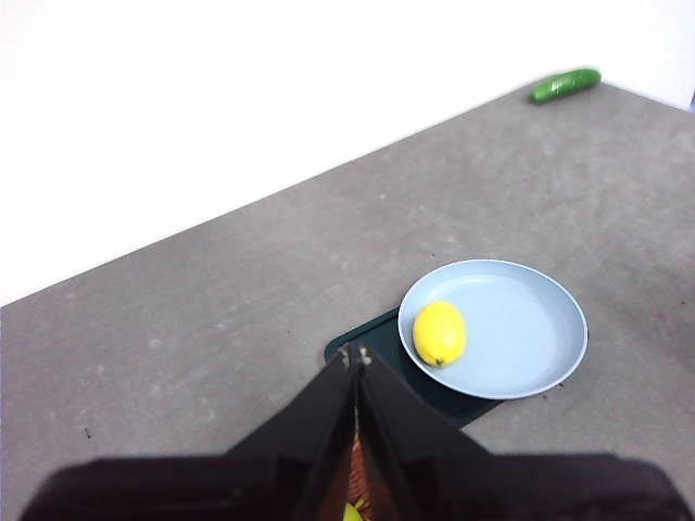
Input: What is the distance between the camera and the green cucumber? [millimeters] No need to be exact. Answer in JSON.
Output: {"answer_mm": 956}
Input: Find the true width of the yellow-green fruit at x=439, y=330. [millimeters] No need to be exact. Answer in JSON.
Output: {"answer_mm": 56}
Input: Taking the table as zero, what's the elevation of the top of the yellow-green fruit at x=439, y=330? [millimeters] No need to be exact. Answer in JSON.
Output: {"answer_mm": 56}
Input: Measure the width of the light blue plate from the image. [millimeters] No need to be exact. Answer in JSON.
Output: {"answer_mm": 202}
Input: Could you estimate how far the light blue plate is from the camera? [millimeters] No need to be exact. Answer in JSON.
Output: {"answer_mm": 568}
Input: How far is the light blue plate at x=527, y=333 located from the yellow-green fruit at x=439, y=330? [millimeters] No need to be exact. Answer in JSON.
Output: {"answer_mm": 118}
